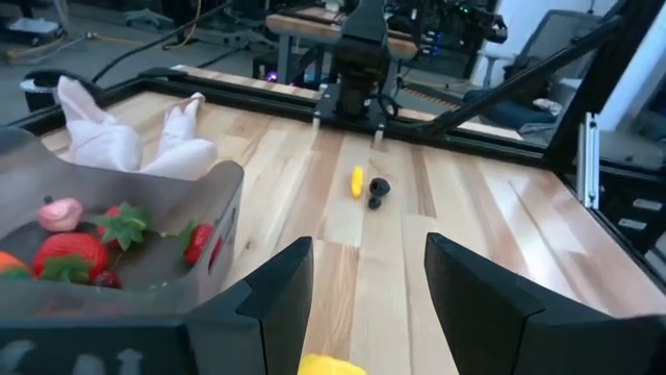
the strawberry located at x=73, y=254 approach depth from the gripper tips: 9.9 cm
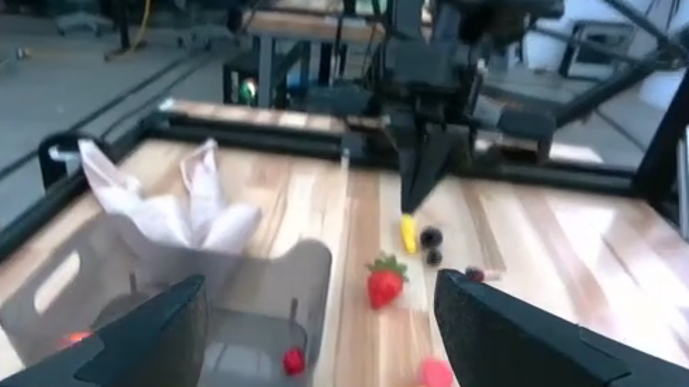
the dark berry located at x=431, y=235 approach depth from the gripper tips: 35.7 cm
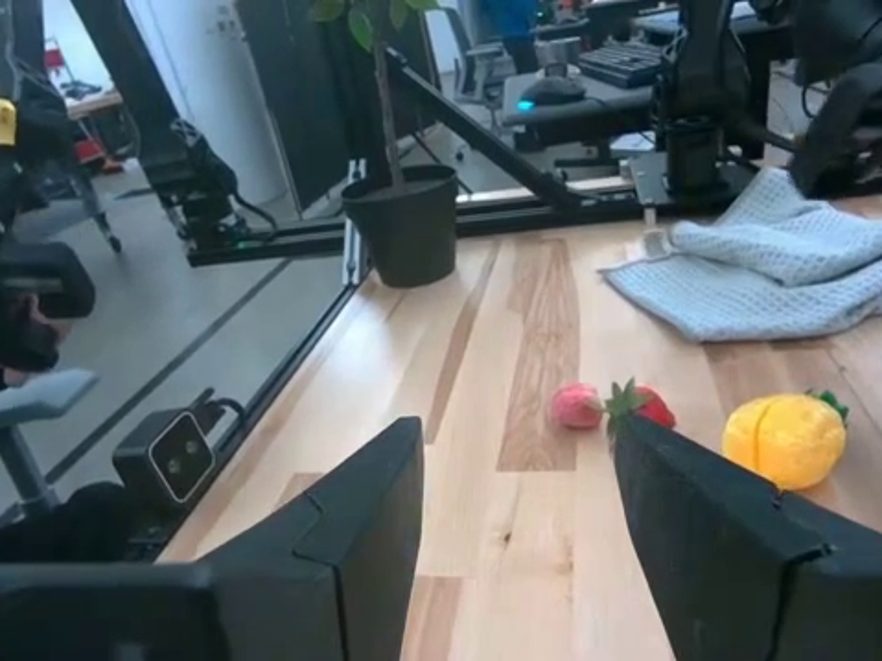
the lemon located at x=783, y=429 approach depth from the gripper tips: 15.4 cm
